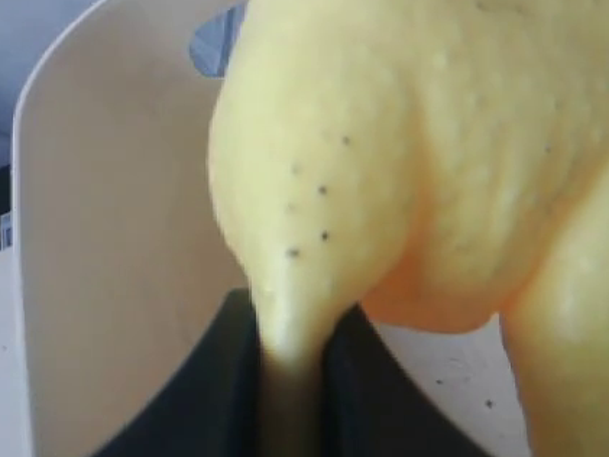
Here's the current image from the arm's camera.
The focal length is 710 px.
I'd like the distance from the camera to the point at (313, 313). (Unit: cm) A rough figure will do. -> approximately 10 centimetres
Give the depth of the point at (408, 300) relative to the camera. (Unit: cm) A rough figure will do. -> approximately 12 centimetres
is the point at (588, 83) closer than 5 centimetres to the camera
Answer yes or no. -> no
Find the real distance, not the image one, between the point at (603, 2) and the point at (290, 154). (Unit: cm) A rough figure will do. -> approximately 6 centimetres
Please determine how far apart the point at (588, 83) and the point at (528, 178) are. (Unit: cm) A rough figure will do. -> approximately 2 centimetres
